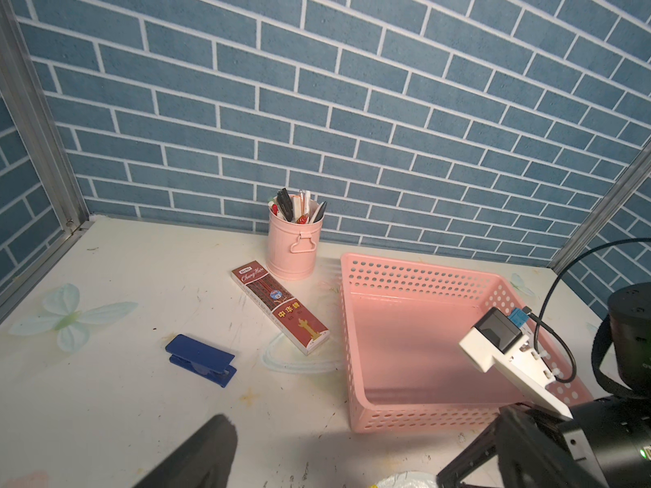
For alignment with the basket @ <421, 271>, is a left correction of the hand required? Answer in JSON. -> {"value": false}
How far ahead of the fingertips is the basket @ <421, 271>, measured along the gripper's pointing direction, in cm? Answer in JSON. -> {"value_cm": 38.1}
